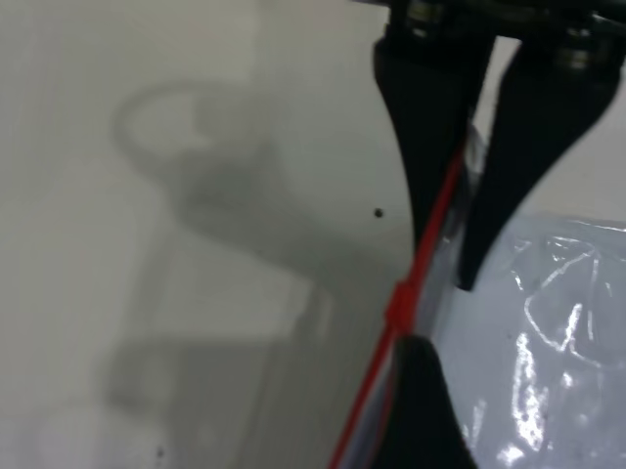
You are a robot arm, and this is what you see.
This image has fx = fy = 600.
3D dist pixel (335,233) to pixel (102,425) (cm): 13
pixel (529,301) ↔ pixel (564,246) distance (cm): 3
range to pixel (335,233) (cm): 29
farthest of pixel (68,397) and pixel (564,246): pixel (564,246)
